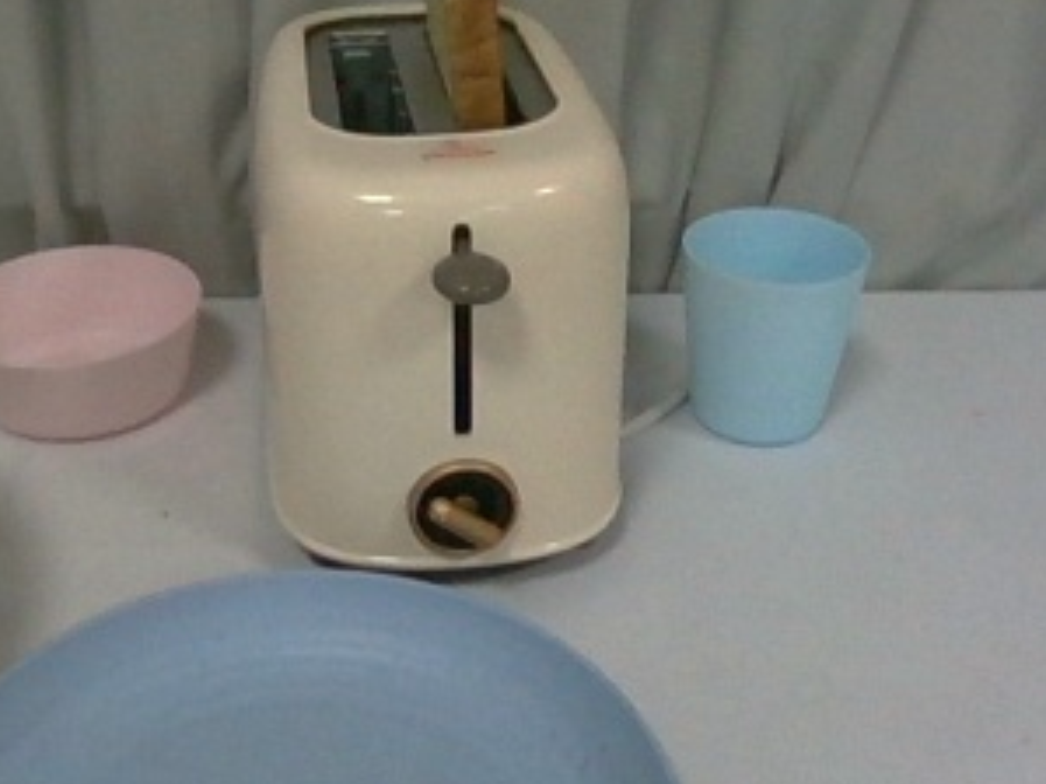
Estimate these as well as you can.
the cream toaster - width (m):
0.12
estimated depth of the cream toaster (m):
0.44
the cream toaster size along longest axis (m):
0.19
